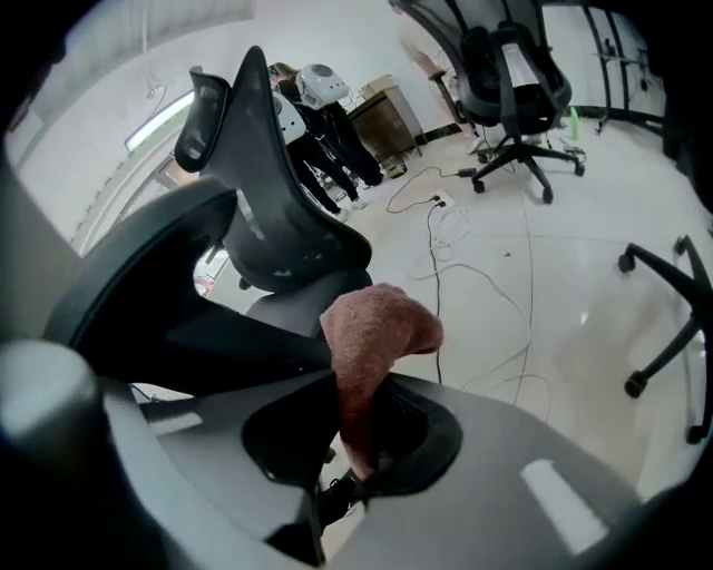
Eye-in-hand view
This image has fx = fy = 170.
Q1. Range to pixel x=265, y=150?
A1. 0.231 m

Q2. Range to the pinkish cloth @ x=372, y=327?
A2. 0.091 m

Q3. Range to pixel x=408, y=148?
A3. 1.431 m

Q4. Range to pixel x=432, y=245?
A4. 0.763 m

Q5. Range to pixel x=468, y=170?
A5. 0.844 m

Q6. Range to pixel x=468, y=286?
A6. 0.565 m

